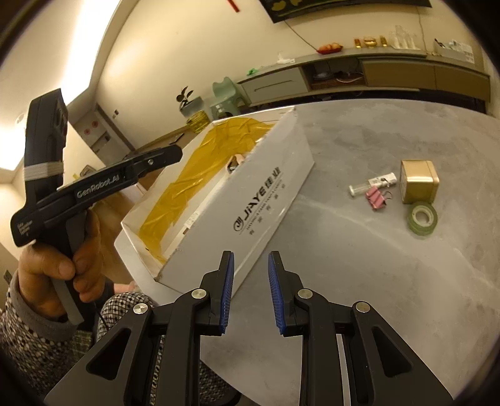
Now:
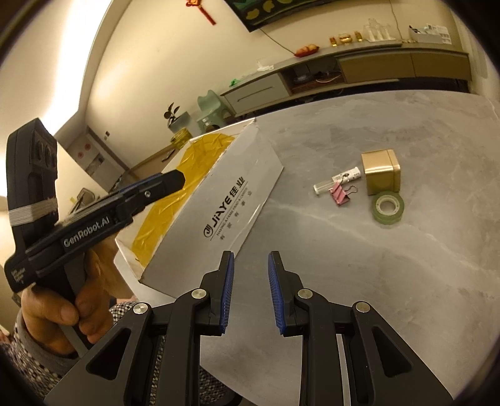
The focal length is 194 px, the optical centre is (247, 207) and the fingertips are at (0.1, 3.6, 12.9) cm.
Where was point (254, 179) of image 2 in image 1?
[288, 171]
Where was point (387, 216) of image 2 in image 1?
[422, 227]
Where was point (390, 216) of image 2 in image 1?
[425, 227]
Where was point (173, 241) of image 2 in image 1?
[200, 233]
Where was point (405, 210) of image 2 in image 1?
[438, 223]
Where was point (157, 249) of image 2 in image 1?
[179, 242]
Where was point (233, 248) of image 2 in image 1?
[259, 245]
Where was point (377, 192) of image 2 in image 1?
[413, 201]
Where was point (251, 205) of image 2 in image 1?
[282, 200]
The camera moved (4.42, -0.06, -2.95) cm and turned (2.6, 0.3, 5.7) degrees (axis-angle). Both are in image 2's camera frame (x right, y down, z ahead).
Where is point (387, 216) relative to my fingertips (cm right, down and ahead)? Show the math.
Match in image 1: (422, 227)
Lens distortion: too large to triangulate
Depth by eye ≈ 19.7 cm
Right of the camera ≈ 17.5 cm
Down from the camera ≈ 1.2 cm
From the fingertips = (right, down, depth) − fingertips = (17.5, 1.2, 19.7) − (0.1, 3.6, 12.9) = (17.4, -2.4, 6.8) cm
If I closed now, would that point be between the fingertips? no
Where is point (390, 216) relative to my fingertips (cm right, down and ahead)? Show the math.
Match in image 1: (425, 227)
Lens distortion: too large to triangulate
Depth by eye ≈ 19.4 cm
Right of the camera ≈ 17.9 cm
Down from the camera ≈ 1.1 cm
From the fingertips = (right, down, depth) − fingertips = (17.9, 1.1, 19.4) − (0.1, 3.6, 12.9) = (17.8, -2.5, 6.5) cm
If I closed now, would that point be between the fingertips? no
